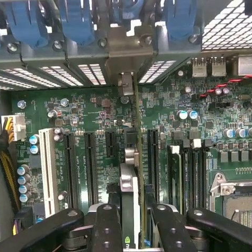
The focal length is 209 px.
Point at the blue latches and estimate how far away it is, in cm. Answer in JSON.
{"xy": [77, 22], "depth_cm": 7.9}
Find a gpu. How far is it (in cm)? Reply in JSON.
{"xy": [131, 180], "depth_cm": 13.3}
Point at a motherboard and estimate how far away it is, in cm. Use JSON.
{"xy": [100, 111], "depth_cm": 20.4}
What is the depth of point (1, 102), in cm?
19.5
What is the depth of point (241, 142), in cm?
20.7
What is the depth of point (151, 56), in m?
0.097
